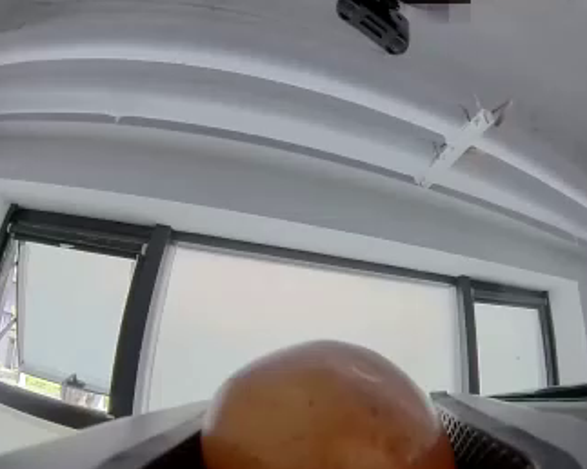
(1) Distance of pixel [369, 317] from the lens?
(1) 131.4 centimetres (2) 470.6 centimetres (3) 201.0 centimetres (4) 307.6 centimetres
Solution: 1
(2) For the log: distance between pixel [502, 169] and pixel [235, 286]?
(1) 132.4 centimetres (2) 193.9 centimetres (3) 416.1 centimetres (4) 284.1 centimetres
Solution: 1
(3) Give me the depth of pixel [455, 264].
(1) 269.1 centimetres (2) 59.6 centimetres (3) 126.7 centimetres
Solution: 3
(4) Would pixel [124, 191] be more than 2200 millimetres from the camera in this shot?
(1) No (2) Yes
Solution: 1
